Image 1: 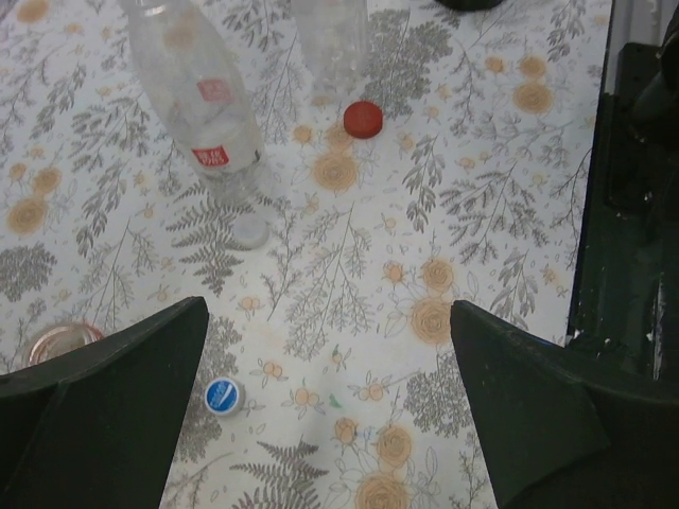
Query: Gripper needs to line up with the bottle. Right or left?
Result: Left.
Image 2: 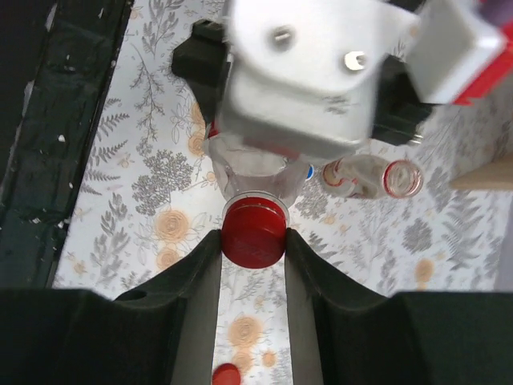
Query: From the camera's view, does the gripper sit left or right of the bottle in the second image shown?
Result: Left.
